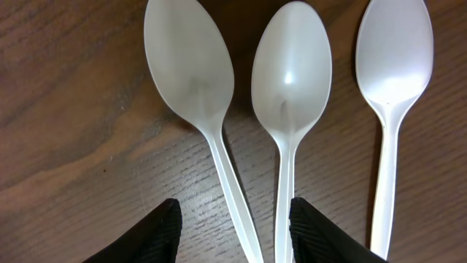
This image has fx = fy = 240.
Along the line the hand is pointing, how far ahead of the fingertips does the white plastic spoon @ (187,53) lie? 4.8 cm.
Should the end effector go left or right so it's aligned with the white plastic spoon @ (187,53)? Left.
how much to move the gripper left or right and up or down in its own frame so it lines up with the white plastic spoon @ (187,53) 2.2 cm left and 5.7 cm up.
